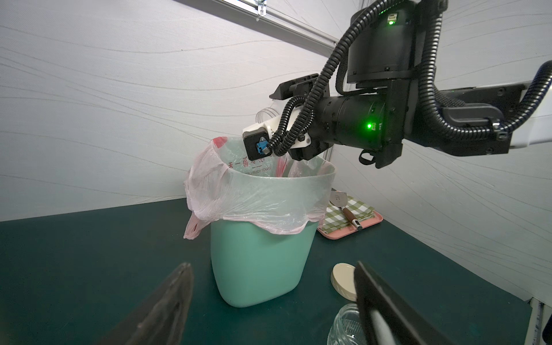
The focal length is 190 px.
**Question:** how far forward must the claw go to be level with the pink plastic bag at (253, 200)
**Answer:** The pink plastic bag at (253, 200) is 15.5 cm ahead.

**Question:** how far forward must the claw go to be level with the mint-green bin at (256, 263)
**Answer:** The mint-green bin at (256, 263) is 15.3 cm ahead.

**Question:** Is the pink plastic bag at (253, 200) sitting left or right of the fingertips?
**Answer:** Left, no doubt.

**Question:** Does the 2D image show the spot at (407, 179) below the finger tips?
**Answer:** No.

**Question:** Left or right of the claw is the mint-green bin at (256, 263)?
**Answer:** Left!

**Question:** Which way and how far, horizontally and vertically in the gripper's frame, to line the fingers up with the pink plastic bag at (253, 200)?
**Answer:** To center the pink plastic bag at (253, 200) on the tool axis, the gripper moves 2.6 cm to the left and 7.1 cm down.

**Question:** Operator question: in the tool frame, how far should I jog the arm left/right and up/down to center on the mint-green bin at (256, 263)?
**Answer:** Aligning the claw with the mint-green bin at (256, 263) in gripper coordinates takes 2.7 cm to the left and 18.6 cm down.

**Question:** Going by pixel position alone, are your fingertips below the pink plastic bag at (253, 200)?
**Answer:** Yes.

